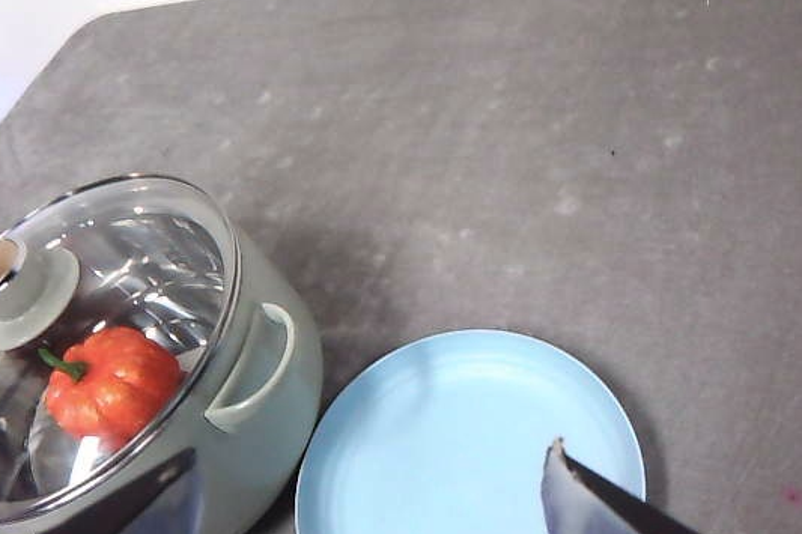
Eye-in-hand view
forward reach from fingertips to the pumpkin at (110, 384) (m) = 0.253
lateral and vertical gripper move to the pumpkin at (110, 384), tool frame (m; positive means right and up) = -0.156, -0.102
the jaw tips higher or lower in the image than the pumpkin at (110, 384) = lower
